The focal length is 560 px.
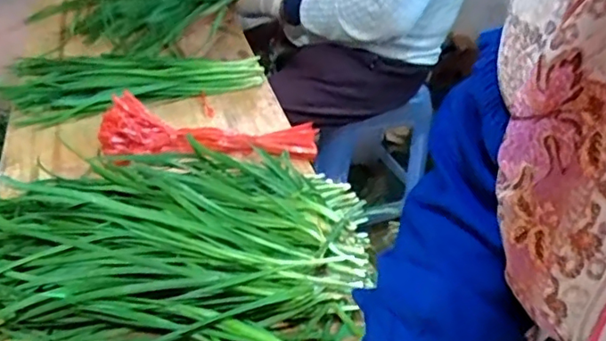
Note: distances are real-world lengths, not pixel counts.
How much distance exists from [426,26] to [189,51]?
20.03 inches

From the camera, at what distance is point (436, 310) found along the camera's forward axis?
0.361 metres

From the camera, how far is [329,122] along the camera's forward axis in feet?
4.245

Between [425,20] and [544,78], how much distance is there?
1070 mm

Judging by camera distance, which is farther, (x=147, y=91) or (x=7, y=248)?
(x=147, y=91)

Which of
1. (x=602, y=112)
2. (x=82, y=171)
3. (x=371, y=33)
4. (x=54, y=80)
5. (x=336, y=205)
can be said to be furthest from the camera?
(x=371, y=33)

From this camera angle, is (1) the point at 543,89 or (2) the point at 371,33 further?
(2) the point at 371,33

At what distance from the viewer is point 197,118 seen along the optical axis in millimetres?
958

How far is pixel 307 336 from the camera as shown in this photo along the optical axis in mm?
589

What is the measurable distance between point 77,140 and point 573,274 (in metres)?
0.824

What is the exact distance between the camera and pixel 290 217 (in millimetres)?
633

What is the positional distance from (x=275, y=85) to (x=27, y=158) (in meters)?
0.624

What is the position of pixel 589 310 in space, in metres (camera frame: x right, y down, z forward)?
(0.103, 0.051, 0.218)

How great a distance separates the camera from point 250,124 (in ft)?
3.124

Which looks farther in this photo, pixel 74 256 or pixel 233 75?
pixel 233 75

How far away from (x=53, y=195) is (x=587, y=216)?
1.925 feet

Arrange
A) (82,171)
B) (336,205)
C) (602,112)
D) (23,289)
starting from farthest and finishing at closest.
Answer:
1. (82,171)
2. (336,205)
3. (23,289)
4. (602,112)

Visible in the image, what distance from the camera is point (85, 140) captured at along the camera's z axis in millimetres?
894

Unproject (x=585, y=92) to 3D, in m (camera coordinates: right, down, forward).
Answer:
(0.098, -0.027, 0.213)

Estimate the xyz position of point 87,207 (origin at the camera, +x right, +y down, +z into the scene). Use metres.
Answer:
(-0.251, 0.043, 0.620)

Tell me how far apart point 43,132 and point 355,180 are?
4.140ft

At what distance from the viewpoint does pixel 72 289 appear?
554 mm

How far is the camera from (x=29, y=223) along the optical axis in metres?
0.607
